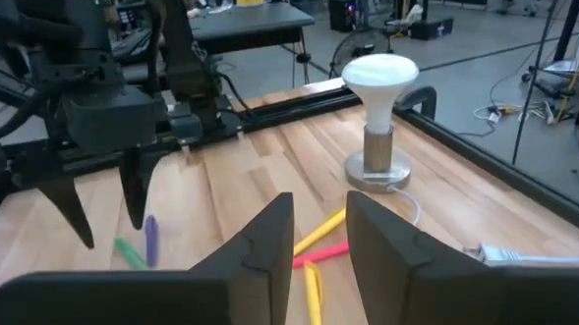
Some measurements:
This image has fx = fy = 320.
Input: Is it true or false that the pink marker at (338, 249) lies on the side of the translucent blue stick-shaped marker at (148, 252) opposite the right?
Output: false
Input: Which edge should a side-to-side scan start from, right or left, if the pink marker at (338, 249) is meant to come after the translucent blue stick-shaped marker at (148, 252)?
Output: left
